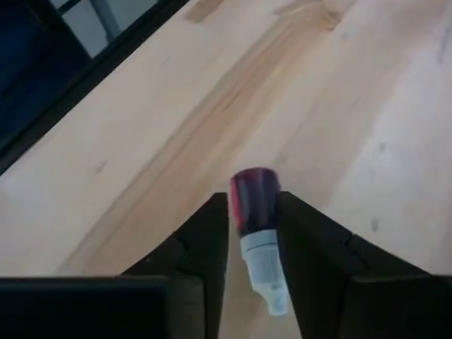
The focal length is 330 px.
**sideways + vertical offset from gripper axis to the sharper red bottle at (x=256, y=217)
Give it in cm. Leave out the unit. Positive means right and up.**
[+0.0, -0.4]

